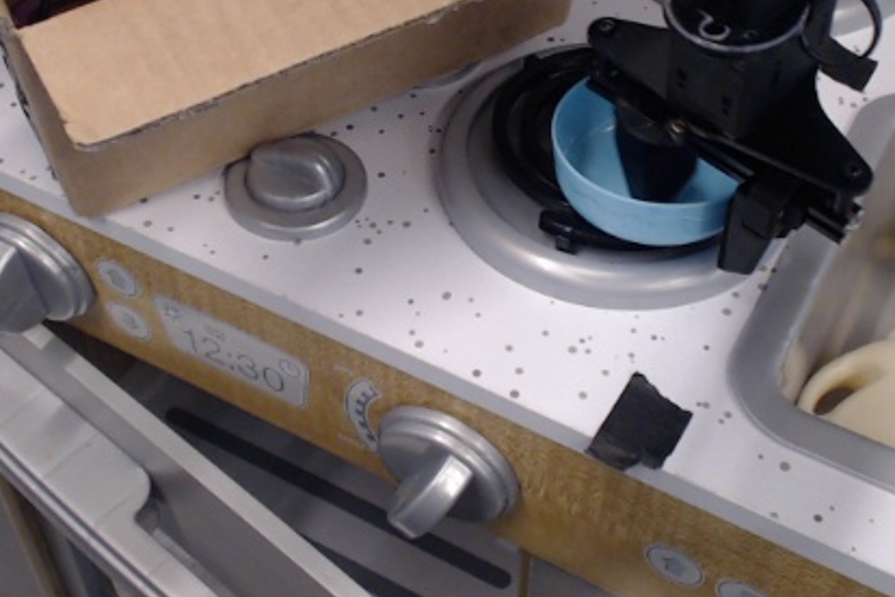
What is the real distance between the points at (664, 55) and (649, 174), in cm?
4.8
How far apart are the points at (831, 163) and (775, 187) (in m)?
0.021
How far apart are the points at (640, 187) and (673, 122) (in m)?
0.034
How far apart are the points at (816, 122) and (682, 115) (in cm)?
4.0
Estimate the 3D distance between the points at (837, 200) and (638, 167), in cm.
7.3
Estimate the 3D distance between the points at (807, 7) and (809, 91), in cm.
6.1
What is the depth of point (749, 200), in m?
0.408
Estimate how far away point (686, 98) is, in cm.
40.1
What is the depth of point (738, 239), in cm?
43.0
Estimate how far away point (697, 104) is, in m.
0.399
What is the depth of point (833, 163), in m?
0.392
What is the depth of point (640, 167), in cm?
44.3
